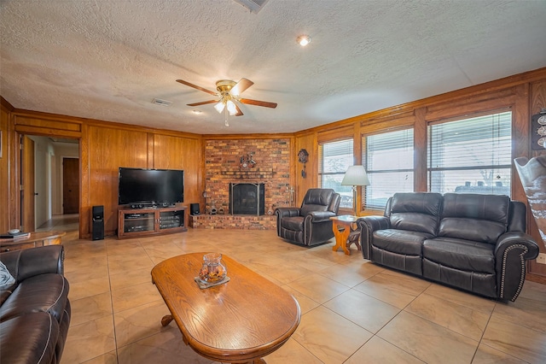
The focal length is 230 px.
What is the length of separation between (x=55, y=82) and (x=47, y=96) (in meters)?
0.78

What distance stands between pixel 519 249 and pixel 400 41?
217 cm

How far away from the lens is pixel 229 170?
6020 millimetres

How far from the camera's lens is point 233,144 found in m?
6.02

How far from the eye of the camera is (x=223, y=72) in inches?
104

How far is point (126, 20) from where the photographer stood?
183 centimetres

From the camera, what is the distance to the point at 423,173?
3641mm

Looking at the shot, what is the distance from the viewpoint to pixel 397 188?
13.1 feet

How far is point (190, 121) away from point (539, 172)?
5015 millimetres

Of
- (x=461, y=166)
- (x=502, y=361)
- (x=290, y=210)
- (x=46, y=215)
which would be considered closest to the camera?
(x=502, y=361)

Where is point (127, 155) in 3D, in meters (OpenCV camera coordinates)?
(-3.21, -0.57, 5.09)

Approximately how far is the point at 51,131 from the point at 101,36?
11.5 feet

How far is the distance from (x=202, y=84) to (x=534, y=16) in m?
3.17

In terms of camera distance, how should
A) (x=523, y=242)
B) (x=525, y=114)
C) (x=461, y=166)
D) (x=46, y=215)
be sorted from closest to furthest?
(x=523, y=242) → (x=525, y=114) → (x=461, y=166) → (x=46, y=215)

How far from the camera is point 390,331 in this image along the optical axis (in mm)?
1764

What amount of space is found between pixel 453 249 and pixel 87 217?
605 cm

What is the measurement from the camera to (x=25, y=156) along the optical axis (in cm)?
448

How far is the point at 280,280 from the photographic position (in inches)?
104

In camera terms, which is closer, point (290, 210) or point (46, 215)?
point (290, 210)

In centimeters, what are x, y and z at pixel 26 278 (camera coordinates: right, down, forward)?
(-179, 70, 167)

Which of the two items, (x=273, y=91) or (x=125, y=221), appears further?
(x=125, y=221)

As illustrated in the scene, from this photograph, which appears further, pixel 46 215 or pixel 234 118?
pixel 46 215

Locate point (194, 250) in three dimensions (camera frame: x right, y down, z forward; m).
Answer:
(-1.30, 1.14, 3.83)
